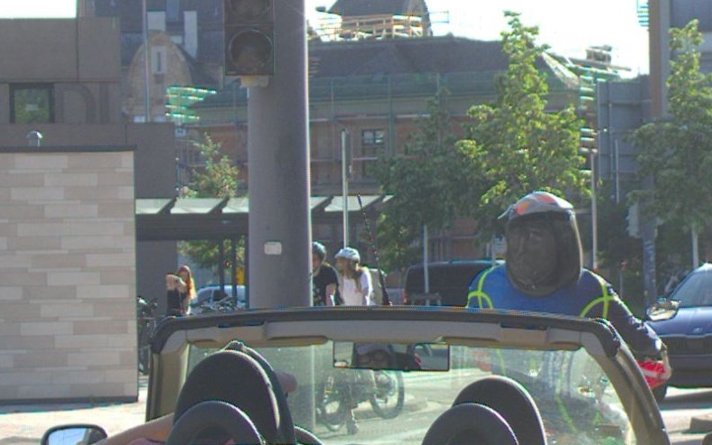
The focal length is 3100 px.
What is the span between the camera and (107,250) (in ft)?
114

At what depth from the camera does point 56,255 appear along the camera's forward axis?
114 ft

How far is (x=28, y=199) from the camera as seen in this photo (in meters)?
34.7

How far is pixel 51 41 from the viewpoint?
72.6 meters

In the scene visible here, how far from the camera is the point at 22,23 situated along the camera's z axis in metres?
72.5

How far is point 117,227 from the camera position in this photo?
114 ft

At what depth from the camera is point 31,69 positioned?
238ft

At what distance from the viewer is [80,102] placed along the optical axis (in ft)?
239
